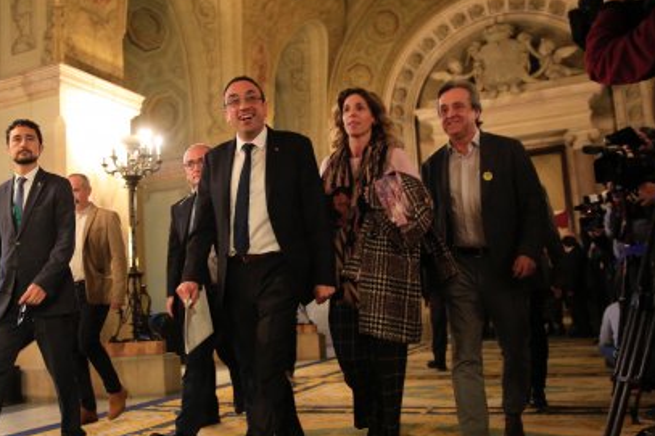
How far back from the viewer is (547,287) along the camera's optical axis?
3741 mm

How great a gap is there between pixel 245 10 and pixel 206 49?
2.71 feet

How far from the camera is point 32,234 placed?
3193 millimetres

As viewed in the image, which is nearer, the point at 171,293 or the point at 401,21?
the point at 171,293

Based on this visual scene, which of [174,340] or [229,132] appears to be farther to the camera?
[229,132]

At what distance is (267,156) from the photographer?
111 inches

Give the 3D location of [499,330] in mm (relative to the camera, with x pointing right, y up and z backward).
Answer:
(816, -542, -3219)

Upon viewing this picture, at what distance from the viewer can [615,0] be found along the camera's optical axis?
1707mm

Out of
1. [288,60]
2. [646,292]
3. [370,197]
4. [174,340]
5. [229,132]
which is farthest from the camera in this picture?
[288,60]

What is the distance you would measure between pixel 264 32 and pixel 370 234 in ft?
27.6

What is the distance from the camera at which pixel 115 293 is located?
15.8ft

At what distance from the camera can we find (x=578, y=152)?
13.9m

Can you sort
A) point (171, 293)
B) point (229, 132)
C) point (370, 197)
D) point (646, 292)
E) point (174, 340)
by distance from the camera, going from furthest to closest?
point (229, 132)
point (174, 340)
point (171, 293)
point (370, 197)
point (646, 292)

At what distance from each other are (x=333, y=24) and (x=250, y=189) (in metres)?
11.6

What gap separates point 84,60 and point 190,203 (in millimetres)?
3532

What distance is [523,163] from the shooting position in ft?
10.8

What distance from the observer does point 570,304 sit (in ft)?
38.6

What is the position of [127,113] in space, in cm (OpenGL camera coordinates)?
(-223, 117, -711)

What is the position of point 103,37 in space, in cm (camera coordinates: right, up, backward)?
(-245, 198, -699)

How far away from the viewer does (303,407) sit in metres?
4.89

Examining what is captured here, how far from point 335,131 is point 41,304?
1699mm

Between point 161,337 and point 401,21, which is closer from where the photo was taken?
point 161,337

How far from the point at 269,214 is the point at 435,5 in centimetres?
1281
